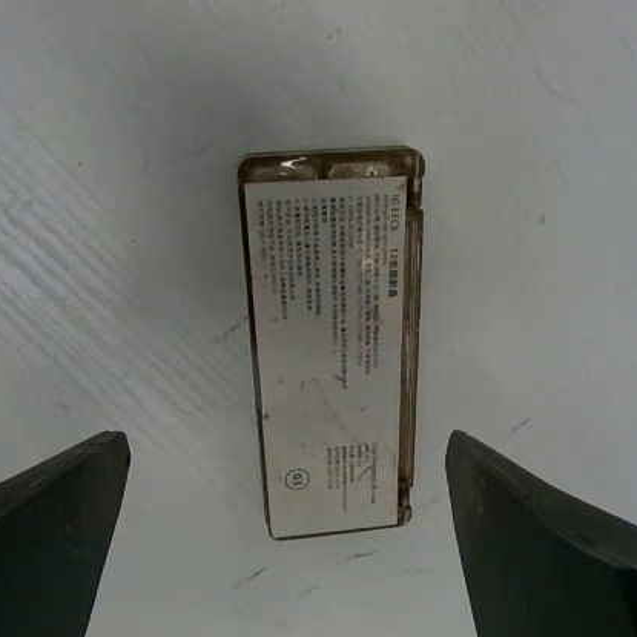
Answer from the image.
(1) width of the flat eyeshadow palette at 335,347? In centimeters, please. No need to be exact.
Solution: 5 cm
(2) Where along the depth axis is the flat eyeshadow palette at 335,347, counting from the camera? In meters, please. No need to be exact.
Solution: 0.18 m
